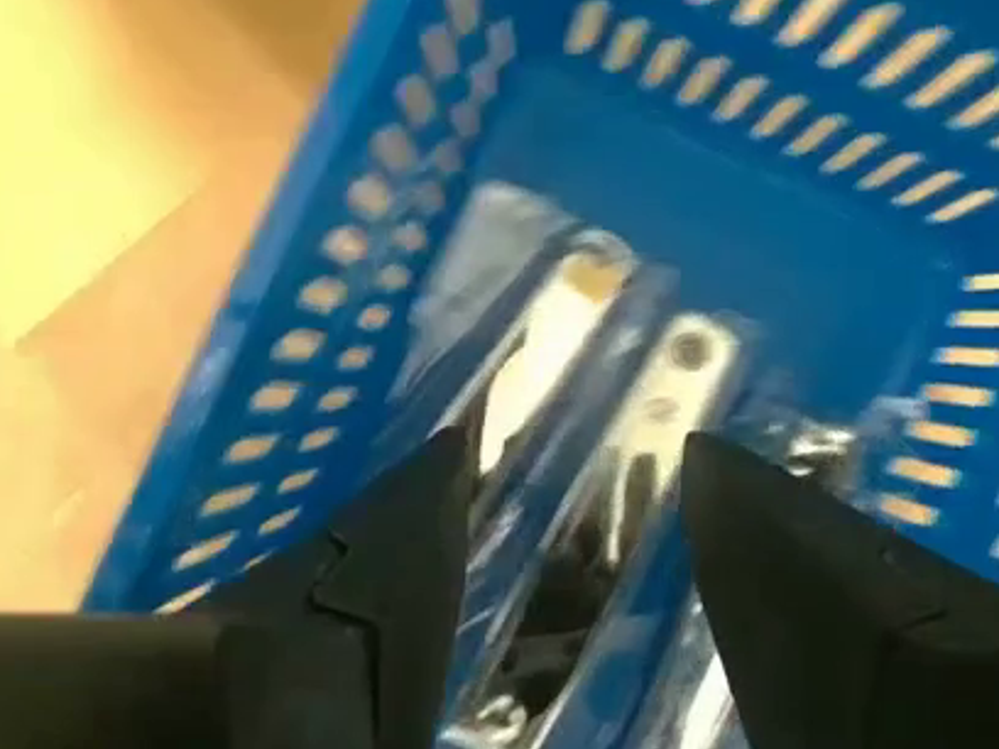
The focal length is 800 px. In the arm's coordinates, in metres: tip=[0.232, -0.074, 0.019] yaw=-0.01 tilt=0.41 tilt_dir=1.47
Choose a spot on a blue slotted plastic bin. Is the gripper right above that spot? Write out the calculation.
Blue slotted plastic bin: at (941, 170)
Where the gripper would land: (575, 439)
Gap right in the picture: about 0.058 m
Gap up in the picture: about 0.044 m
Picture right, in the arm's axes = (cos(yaw), sin(yaw)) = (cos(-0.01), sin(-0.01)) = (1.000, -0.010)
Picture up, in the arm's axes = (-sin(yaw), cos(yaw)) = (0.010, 1.000)
Move = gap right * picture right + gap up * picture up = 0.058 * (1.000, -0.010) + 0.044 * (0.010, 1.000) = (0.058, 0.043) m
Target = tip + move = (0.232, -0.074) + (0.058, 0.043) = (0.290, -0.031) m
Length of the move = sqrt(0.058^2 + 0.043^2) = 0.072 m
Lined up (within 0.02 m)? 0.072 >= 0.02, so no
